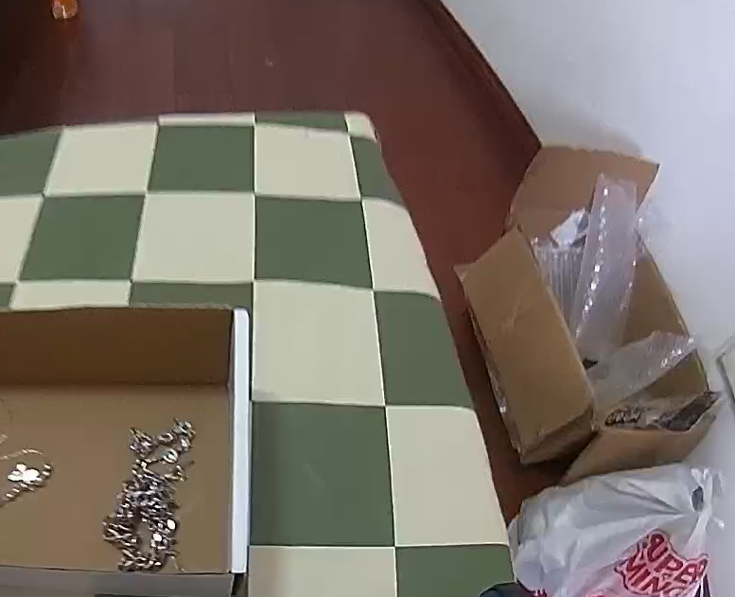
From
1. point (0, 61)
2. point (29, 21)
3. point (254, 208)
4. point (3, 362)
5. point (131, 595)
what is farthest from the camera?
point (29, 21)

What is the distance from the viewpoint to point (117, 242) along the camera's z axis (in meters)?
0.36

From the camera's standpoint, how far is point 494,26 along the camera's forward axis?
1.34 metres

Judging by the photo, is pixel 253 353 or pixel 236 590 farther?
pixel 253 353

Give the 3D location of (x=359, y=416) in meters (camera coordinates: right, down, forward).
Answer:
(-0.004, 0.066, 0.323)

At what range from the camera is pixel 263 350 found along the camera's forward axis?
333 mm

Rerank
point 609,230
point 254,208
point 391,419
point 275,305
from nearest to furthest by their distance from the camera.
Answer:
point 391,419 → point 275,305 → point 254,208 → point 609,230

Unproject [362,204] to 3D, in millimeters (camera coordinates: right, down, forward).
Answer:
(-2, -68, 423)

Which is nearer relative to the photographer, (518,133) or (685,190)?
(685,190)

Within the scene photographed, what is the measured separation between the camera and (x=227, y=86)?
1.23m

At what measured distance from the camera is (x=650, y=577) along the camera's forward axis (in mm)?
574

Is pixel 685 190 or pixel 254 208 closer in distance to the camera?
pixel 254 208

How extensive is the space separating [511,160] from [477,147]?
82mm

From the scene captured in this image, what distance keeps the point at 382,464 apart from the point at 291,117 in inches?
11.70

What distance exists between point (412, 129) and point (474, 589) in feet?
3.67

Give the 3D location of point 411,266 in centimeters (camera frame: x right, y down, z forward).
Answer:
(3.0, -2.2, 39.8)

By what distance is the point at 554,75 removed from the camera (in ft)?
3.69

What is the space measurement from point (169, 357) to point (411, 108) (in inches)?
45.57

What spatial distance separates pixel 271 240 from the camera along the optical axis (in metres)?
0.38

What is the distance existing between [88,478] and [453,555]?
0.652ft

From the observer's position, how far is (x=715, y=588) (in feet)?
2.26

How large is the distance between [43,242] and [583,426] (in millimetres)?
629

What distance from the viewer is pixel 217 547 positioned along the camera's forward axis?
0.26 meters
